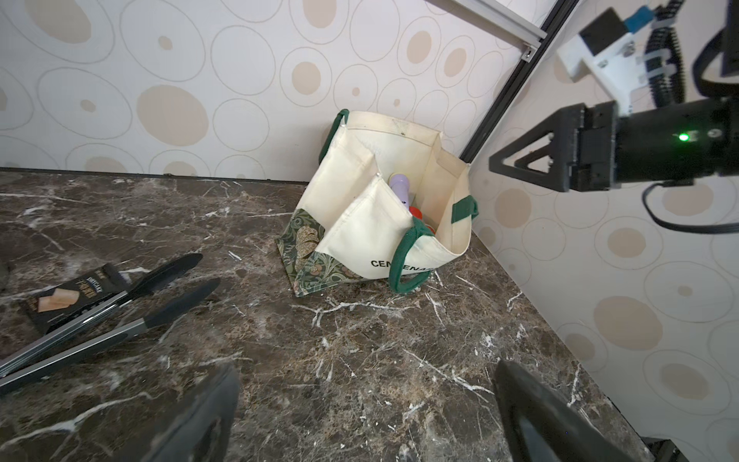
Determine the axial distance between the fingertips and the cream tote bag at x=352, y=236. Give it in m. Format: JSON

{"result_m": 0.254}

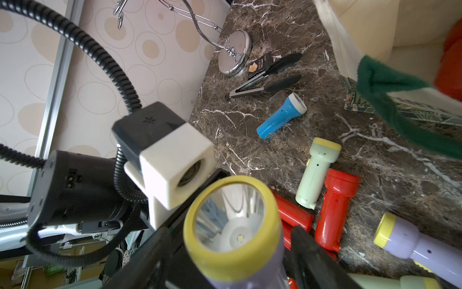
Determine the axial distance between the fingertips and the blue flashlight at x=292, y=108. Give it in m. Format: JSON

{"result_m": 0.269}

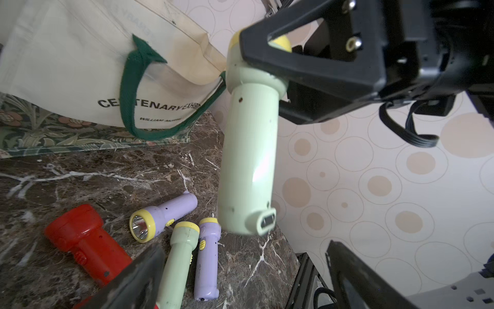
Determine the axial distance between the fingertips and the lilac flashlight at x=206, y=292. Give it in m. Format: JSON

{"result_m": 0.086}

